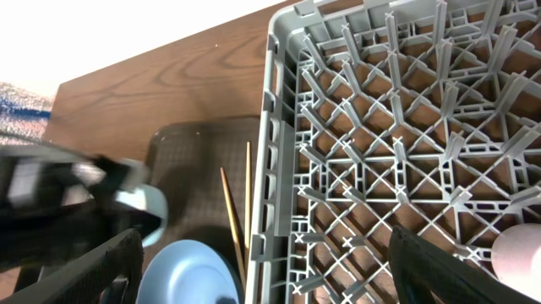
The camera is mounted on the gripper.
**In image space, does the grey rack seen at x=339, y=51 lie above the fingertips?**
yes

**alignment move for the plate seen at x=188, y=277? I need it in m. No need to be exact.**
0.13 to the left / 0.31 down

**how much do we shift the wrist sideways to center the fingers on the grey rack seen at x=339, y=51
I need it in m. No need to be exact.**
0.11 to the right

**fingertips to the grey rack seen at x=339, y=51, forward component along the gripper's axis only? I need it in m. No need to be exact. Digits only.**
0.40

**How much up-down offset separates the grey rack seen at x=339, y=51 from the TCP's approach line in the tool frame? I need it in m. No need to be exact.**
0.03 up

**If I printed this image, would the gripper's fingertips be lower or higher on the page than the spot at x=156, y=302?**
higher

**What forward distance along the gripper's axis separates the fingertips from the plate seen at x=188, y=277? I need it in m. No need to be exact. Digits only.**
0.25

